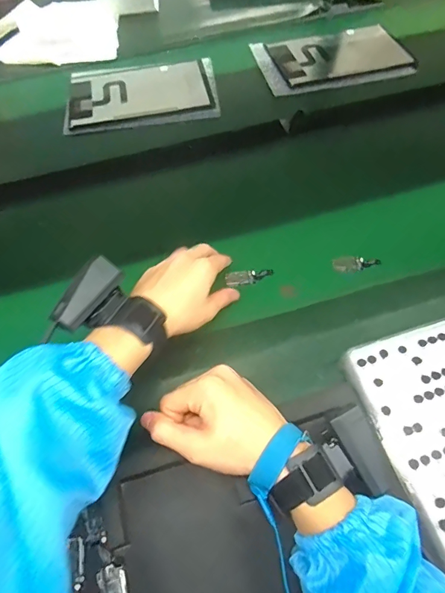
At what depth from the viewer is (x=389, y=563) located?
26.8 centimetres

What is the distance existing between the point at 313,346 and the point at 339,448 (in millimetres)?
132

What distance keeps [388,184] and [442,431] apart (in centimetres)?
37.4

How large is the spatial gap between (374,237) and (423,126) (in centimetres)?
25.0

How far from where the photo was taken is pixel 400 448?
14.63 inches

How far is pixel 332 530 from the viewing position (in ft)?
0.95

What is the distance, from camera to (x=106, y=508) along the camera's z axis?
14.61 inches

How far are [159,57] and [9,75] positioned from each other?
292mm

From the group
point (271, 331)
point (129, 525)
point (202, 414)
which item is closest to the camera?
point (202, 414)

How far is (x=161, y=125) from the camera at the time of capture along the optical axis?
2.240 feet

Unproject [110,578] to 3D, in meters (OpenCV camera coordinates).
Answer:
(-0.094, 0.237, 0.342)

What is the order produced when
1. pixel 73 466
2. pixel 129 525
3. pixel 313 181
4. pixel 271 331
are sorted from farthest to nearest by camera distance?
1. pixel 313 181
2. pixel 271 331
3. pixel 129 525
4. pixel 73 466

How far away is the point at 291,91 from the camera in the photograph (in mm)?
716

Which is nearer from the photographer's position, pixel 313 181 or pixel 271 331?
pixel 271 331

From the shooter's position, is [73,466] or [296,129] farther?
[296,129]

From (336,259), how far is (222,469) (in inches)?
12.05

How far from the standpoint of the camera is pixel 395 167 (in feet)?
2.01

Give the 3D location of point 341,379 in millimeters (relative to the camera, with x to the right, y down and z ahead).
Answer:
(120, 84, 411)

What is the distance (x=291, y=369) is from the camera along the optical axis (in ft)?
1.41

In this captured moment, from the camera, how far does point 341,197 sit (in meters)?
0.61

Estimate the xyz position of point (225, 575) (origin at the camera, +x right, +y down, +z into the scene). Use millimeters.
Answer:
(2, 249, 363)

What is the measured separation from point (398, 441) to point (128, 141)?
1.976 ft

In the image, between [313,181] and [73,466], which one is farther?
[313,181]
